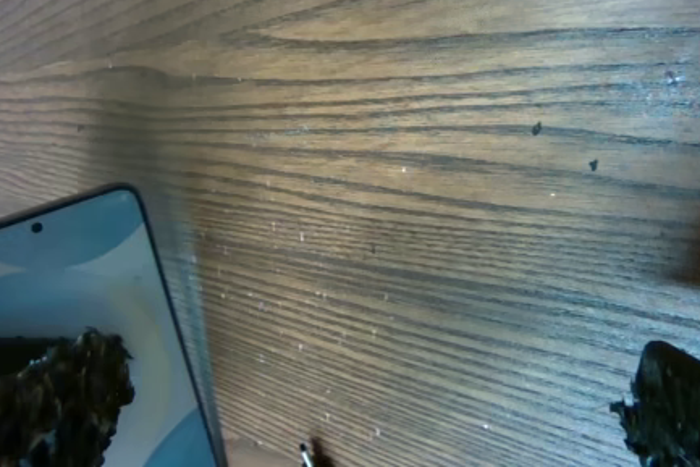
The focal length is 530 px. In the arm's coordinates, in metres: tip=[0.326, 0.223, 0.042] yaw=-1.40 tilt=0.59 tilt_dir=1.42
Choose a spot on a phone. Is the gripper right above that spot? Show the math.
Phone: at (49, 273)
Going straight down, the gripper lands at: (491, 265)
Gap right in the picture: about -0.130 m
Gap up in the picture: about -0.016 m
Picture right, in the arm's axes = (cos(yaw), sin(yaw)) = (cos(-1.40), sin(-1.40)) = (0.170, -0.985)
Picture up, in the arm's axes = (-sin(yaw), cos(yaw)) = (0.985, 0.170)
Move = gap right * picture right + gap up * picture up = -0.130 * (0.170, -0.985) + (-0.016) * (0.985, 0.170) = (-0.038, 0.125) m
Goal = tip + move = (0.326, 0.223) + (-0.038, 0.125) = (0.288, 0.348) m
Distance to move = sqrt((-0.038)^2 + 0.125^2) = 0.131 m
Lined up (within 0.02 m)? 0.131 >= 0.02, so no
